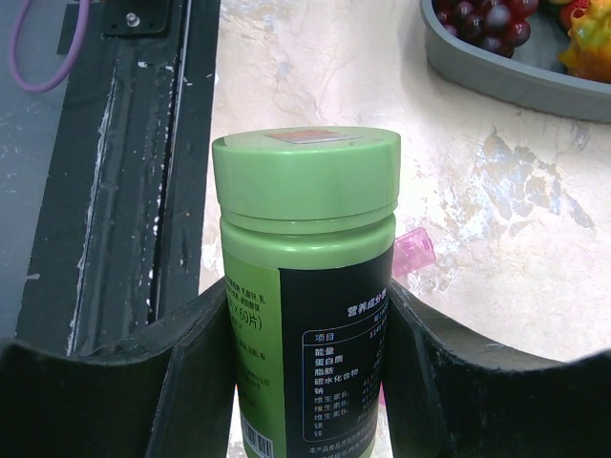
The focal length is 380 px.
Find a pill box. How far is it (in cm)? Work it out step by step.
Position in the image: (412, 250)
Edge pixels: (401, 236), (417, 269)
Apparent size = sqrt((417 - 401)**2 + (269 - 236)**2) = 37 px
Real size ~ 2.8 cm
Depth = focal length * real size / apparent size = 380 * 2.8 / 37 = 28.8 cm
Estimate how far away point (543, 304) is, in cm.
30.1
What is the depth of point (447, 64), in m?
0.34
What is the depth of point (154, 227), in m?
0.34
